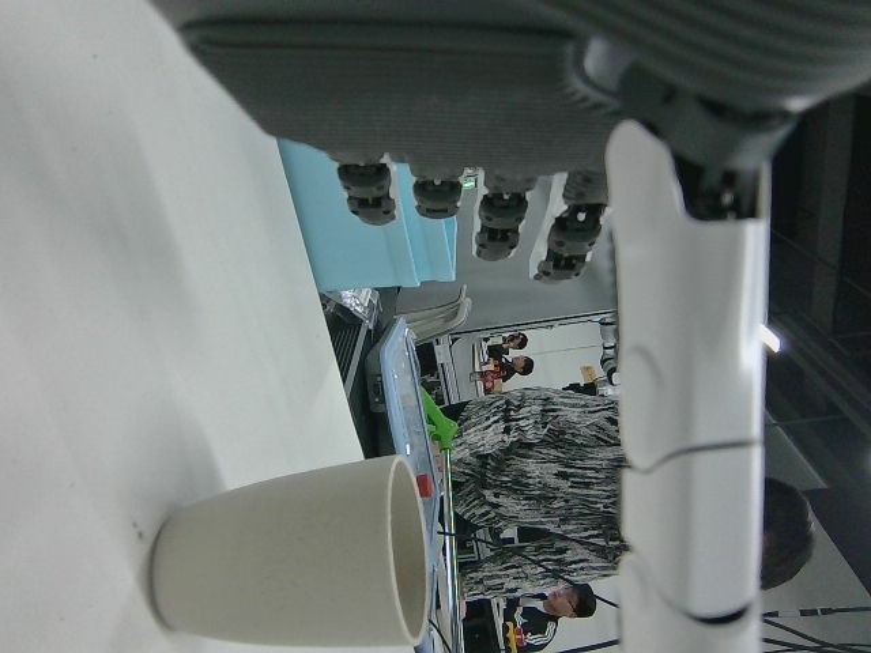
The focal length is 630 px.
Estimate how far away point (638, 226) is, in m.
0.078
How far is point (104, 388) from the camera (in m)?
0.250
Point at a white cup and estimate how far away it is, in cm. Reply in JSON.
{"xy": [309, 558], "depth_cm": 23.9}
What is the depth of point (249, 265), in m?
0.410
